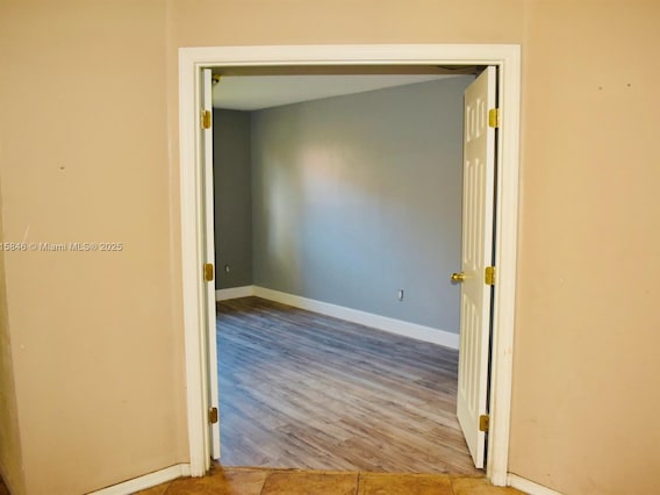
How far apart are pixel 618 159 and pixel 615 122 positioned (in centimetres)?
15

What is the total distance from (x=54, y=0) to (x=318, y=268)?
4458mm

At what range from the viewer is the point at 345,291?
6021 millimetres

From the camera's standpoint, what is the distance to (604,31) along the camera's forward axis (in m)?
2.11

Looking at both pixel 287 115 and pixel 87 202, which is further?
pixel 287 115

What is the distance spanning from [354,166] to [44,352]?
3.99 metres

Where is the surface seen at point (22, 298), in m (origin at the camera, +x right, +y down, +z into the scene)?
(-1.29, 0.21, 2.24)

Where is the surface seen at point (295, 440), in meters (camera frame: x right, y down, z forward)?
(-0.20, 1.14, 3.08)

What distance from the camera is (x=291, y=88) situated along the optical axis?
5.40 m

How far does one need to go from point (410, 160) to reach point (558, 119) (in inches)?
114

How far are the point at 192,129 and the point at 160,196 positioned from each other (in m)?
0.35

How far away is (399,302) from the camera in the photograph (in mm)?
5380

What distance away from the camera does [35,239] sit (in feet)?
7.34

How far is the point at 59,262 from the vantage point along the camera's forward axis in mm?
2291

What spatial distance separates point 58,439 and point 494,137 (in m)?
2.40

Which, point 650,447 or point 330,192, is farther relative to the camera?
point 330,192

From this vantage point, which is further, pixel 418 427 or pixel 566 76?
pixel 418 427

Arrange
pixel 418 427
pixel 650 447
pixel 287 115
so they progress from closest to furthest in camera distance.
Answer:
1. pixel 650 447
2. pixel 418 427
3. pixel 287 115

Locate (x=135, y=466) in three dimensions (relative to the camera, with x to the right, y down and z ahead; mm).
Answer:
(-938, 1057, 2544)

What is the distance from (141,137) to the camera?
2.42 meters

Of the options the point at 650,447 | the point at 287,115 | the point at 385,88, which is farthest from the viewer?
the point at 287,115

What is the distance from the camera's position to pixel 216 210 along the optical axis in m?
7.06

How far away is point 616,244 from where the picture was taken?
2151 millimetres
